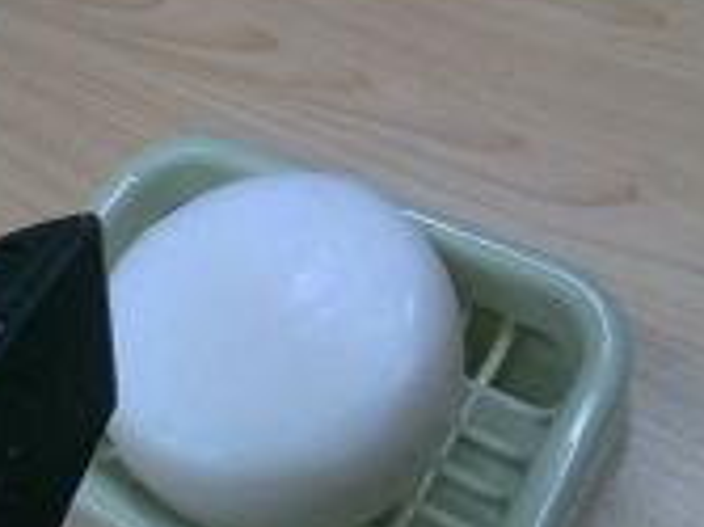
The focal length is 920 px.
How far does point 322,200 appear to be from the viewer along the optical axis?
0.550 ft

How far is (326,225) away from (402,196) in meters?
0.072

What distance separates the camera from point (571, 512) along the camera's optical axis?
15.6cm

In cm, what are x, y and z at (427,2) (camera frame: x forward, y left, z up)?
(27.2, -2.3, 7.8)

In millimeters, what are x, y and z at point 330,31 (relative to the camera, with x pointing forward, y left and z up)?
(273, 6, 70)

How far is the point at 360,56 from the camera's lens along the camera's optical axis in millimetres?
264

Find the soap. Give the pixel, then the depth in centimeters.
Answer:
(284, 347), 15.2 centimeters

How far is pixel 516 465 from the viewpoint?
17.2 cm

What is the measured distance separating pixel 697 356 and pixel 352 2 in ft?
0.491

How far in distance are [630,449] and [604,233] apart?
0.054 m

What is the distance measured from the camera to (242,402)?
0.487ft

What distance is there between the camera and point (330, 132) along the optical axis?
25.0 centimetres

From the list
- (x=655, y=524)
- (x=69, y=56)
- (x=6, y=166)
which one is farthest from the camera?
(x=69, y=56)

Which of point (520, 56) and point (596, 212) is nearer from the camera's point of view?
point (596, 212)

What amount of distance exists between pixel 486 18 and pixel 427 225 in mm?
103

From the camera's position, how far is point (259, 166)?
0.666ft

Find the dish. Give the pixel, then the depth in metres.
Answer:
(566, 339), 0.171 metres

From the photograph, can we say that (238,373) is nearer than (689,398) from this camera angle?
Yes

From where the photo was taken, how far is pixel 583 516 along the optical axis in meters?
0.179
